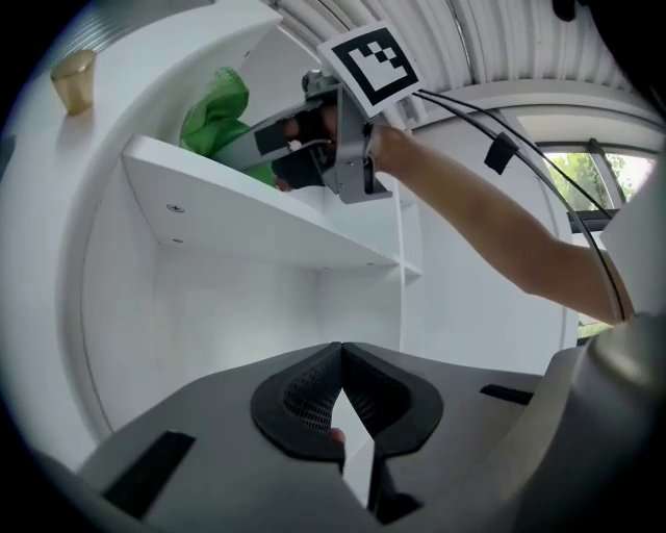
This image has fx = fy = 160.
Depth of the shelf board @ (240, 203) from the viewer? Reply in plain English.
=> Measured from the camera, the shelf board @ (240, 203) is 95 millimeters away.
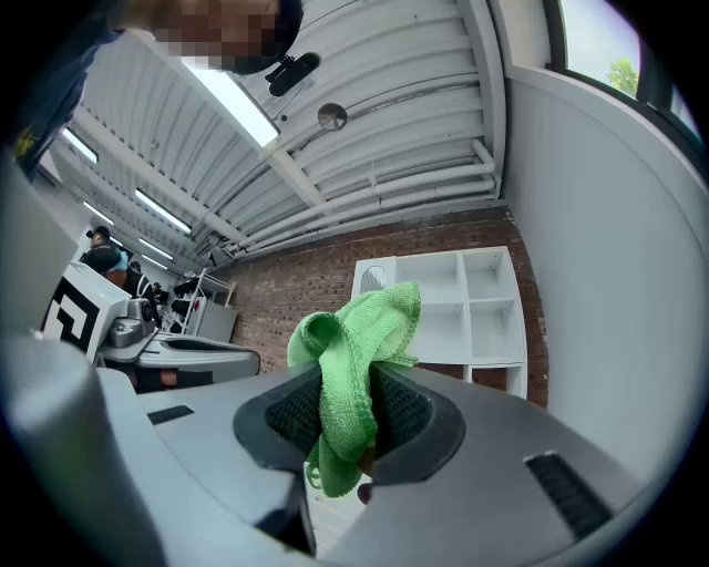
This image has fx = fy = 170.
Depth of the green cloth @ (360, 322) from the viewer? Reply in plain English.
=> Measured from the camera, the green cloth @ (360, 322) is 106 millimeters away.
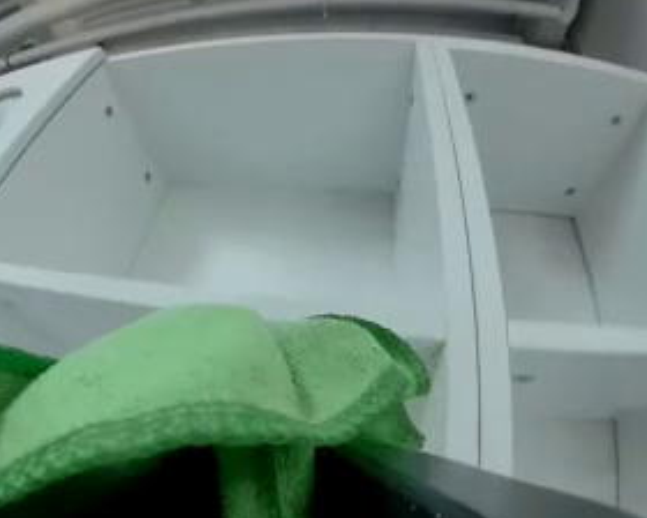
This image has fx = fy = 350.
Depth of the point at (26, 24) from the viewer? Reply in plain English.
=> Measured from the camera, the point at (26, 24) is 812 millimeters away.
